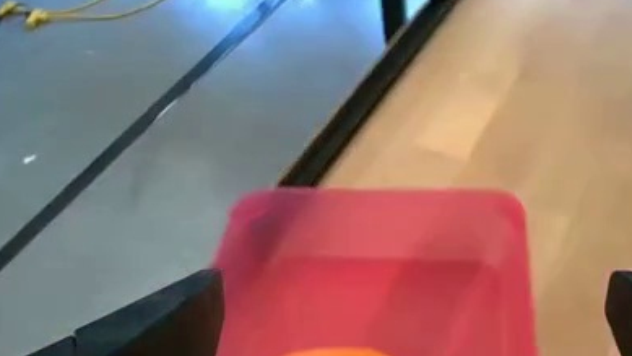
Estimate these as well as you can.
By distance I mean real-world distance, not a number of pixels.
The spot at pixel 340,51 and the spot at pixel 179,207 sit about 2.6 feet from each other.
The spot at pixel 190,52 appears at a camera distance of 6.8 feet.
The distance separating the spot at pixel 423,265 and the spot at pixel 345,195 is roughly 0.3 feet.
